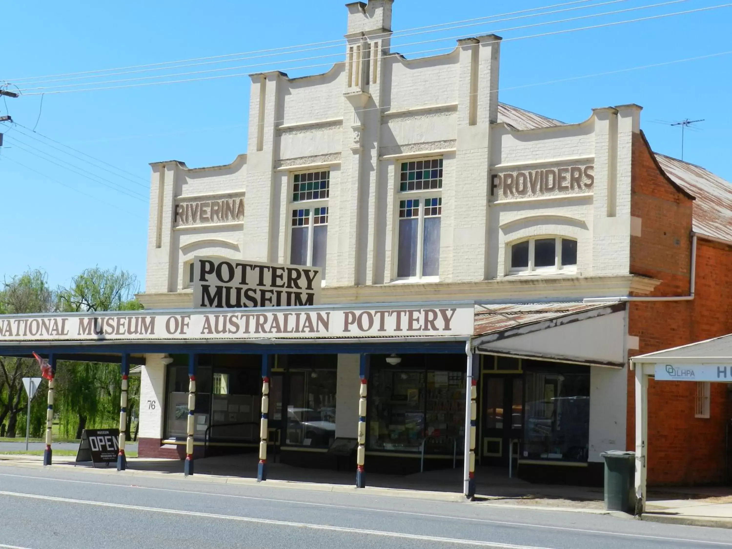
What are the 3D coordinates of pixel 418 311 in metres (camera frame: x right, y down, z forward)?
(0.94, 0.67, 18.39)

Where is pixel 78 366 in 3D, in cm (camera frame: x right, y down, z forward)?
(-1405, 449, 5000)

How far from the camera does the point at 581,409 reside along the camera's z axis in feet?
69.1

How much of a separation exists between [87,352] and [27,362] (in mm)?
29283

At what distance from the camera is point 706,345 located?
16.9 metres

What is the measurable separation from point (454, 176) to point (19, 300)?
3584 cm

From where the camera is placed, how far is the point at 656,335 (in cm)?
2125

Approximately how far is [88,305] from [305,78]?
31.7 meters

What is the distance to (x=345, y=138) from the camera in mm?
25266

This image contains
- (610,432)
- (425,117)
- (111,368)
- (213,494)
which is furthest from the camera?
(111,368)

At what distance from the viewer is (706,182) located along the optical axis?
29.3 metres

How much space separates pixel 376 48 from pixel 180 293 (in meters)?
8.50

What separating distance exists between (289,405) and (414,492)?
7.79 meters

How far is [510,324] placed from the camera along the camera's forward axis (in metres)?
18.2

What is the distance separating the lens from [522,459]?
70.8ft

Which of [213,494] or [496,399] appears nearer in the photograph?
[213,494]

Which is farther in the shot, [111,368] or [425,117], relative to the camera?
[111,368]

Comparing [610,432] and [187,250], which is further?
[187,250]

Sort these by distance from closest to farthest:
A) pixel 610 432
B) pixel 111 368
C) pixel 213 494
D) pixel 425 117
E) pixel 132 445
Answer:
1. pixel 213 494
2. pixel 610 432
3. pixel 425 117
4. pixel 132 445
5. pixel 111 368

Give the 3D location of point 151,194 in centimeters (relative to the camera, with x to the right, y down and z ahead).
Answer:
(-607, -226, 2905)

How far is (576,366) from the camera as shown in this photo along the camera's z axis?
2112cm

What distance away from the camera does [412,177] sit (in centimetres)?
2456

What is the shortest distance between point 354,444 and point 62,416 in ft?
101
